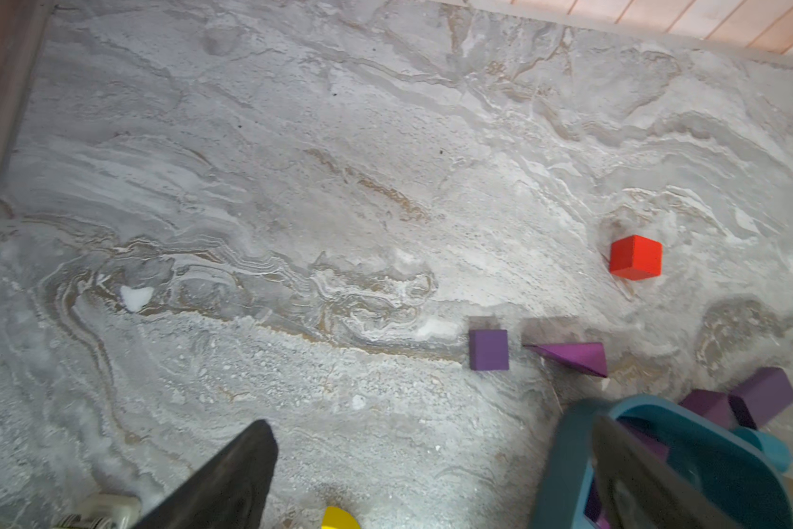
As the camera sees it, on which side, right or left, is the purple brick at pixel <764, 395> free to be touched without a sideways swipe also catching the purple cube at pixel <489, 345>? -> Right.
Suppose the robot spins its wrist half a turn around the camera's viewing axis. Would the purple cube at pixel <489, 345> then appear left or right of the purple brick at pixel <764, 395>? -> Right.
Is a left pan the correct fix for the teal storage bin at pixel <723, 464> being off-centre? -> No.
